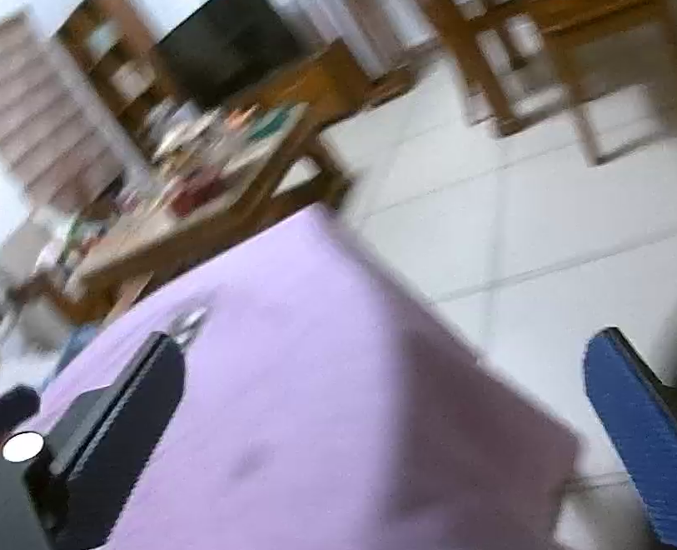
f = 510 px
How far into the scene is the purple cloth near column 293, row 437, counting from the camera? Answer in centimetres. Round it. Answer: 27
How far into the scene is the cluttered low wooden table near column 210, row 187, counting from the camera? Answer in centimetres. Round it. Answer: 205
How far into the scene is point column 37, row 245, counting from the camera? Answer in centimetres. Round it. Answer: 349
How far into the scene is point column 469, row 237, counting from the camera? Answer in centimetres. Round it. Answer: 166
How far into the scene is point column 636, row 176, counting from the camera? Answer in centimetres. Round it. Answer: 134
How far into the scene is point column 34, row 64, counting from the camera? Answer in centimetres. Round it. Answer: 385
